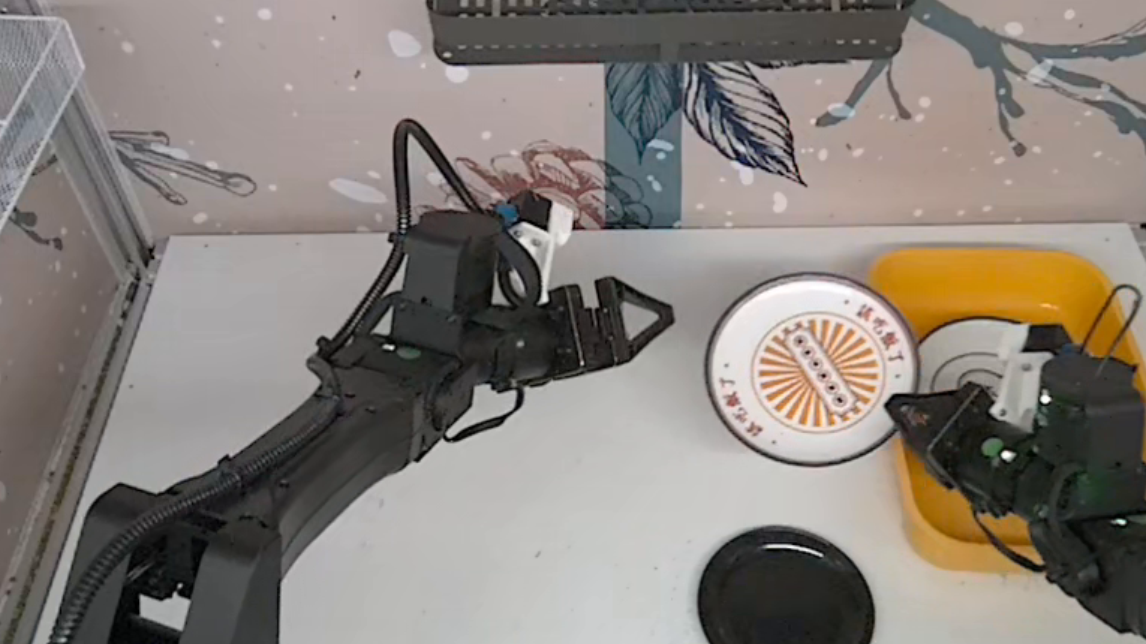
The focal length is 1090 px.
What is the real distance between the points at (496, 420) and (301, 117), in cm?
52.1
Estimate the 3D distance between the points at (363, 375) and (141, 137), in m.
0.631
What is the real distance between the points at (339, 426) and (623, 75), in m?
0.616
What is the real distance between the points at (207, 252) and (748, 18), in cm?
64.9
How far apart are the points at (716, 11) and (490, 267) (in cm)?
45.5
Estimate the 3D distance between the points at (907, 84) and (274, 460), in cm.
81.2
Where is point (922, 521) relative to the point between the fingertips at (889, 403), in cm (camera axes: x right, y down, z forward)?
3.2, 10.1, 1.5
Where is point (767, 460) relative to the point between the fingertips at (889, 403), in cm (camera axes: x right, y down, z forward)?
-10.2, 4.6, -0.8
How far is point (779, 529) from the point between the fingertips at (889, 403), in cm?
16.9
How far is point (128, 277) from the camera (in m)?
1.263
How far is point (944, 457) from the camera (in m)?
0.804
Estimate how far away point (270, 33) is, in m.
1.072
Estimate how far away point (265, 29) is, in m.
1.066
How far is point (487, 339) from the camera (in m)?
0.775
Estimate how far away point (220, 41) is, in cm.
107.6
